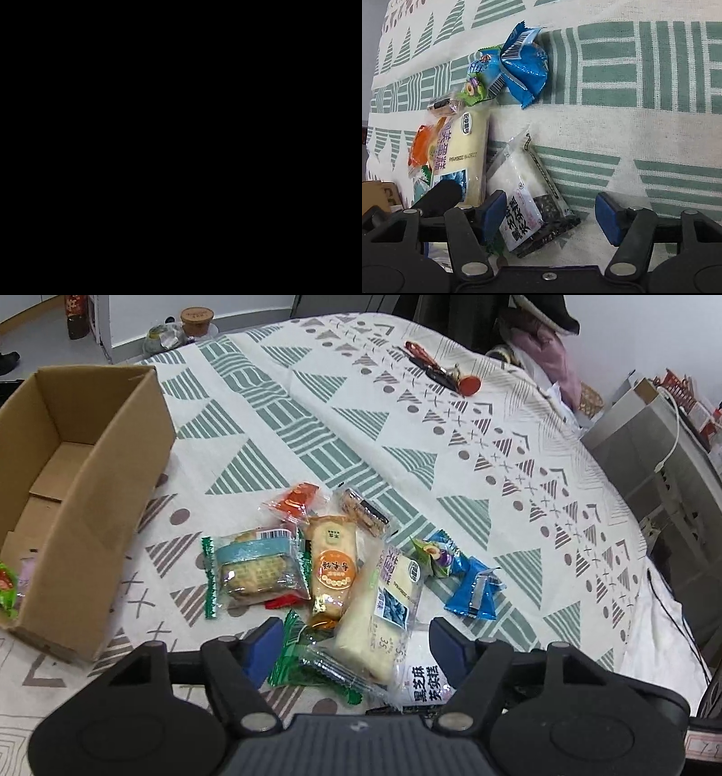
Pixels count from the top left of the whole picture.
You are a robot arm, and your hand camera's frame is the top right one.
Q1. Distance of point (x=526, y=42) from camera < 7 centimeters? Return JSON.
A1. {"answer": false}

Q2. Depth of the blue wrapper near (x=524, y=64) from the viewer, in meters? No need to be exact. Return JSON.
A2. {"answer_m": 0.16}

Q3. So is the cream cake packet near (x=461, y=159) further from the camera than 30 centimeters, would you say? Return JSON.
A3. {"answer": false}

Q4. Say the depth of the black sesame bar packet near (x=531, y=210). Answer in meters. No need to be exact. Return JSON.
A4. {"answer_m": 0.14}

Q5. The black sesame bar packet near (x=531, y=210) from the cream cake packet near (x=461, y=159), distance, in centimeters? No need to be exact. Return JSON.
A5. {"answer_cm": 7}

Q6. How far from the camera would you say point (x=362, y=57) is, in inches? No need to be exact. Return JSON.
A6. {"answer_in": 43}

